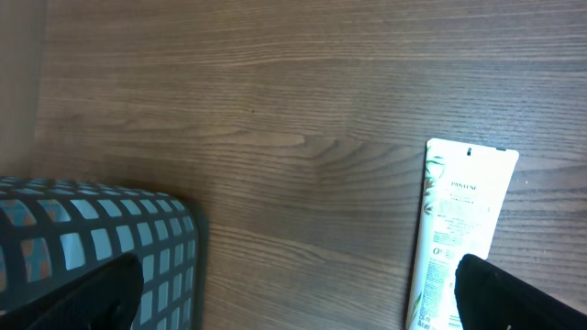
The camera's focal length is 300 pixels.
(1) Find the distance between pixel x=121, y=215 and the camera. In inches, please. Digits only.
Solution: 9.8
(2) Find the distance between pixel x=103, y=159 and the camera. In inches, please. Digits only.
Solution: 17.4
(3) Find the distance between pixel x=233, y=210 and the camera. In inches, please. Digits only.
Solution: 14.6
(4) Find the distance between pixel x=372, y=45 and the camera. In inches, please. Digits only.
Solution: 12.7
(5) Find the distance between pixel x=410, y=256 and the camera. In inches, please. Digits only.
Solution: 12.1
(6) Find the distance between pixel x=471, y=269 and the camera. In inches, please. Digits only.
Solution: 3.3
